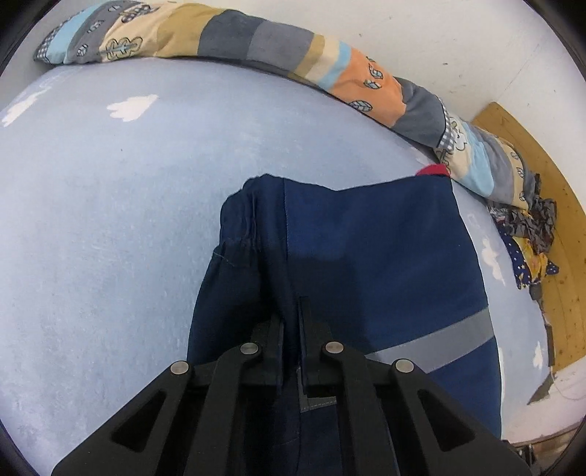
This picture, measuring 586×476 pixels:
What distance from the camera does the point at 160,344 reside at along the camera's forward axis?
0.108 metres

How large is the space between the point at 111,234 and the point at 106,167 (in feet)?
0.262

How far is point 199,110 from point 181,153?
101 millimetres

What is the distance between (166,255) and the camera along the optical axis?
0.451 ft

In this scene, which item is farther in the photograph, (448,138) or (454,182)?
(454,182)

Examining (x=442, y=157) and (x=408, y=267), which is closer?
(x=408, y=267)

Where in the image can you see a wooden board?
(565, 256)

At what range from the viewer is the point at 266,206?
0.146 metres

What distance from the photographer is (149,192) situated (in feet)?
0.509

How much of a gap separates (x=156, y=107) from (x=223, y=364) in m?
0.307

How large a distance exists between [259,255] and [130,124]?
231 mm

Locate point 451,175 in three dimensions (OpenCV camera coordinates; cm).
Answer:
(46.2, -20.2, 51.0)

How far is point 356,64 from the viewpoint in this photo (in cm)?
37.0

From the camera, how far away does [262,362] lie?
0.239 feet

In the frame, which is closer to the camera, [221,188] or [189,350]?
[189,350]

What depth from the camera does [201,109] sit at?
0.787 feet

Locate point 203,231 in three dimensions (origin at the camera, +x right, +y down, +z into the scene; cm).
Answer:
(-6.5, -1.0, 15.7)

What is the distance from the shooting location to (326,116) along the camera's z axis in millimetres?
354
